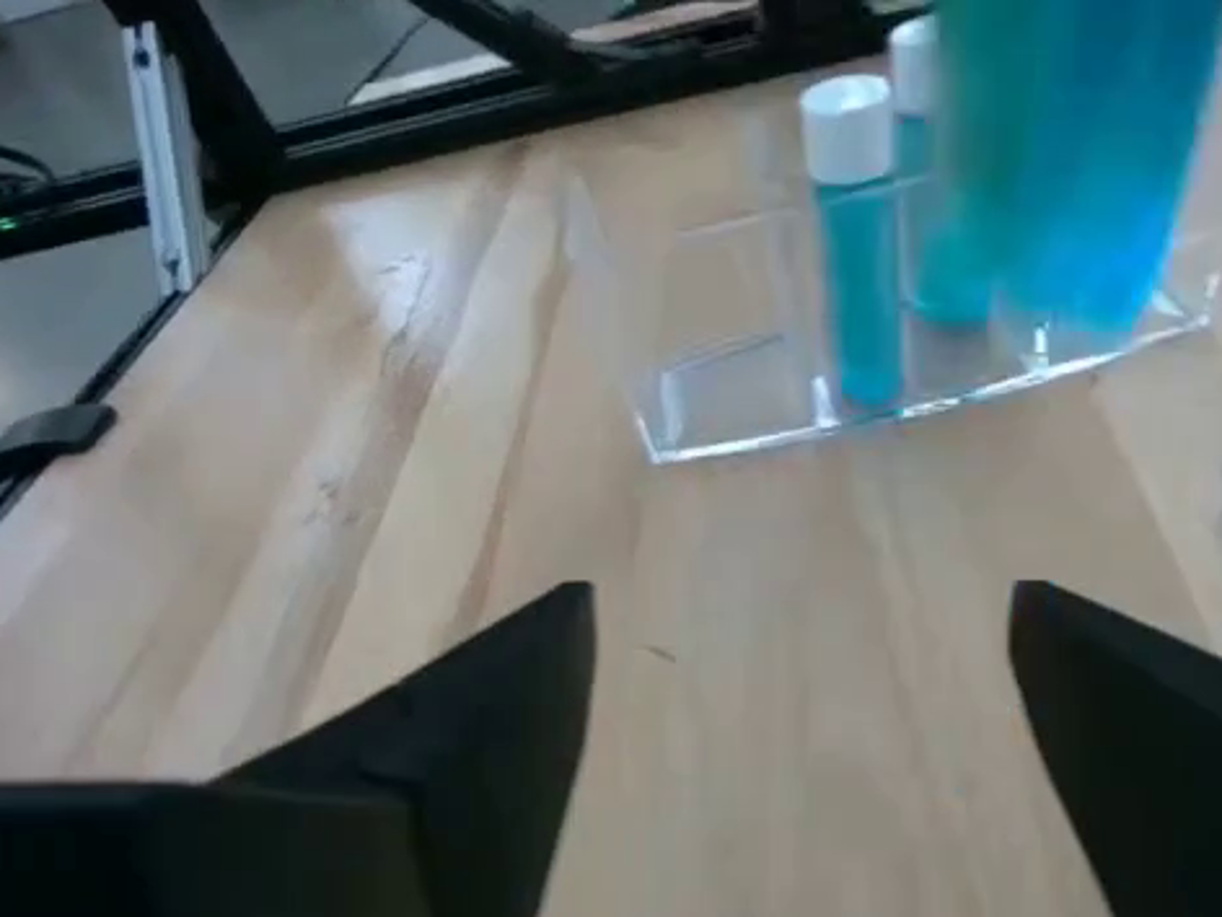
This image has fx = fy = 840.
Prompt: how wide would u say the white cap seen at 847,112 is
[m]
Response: 0.022 m

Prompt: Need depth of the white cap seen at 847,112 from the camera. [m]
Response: 0.202 m

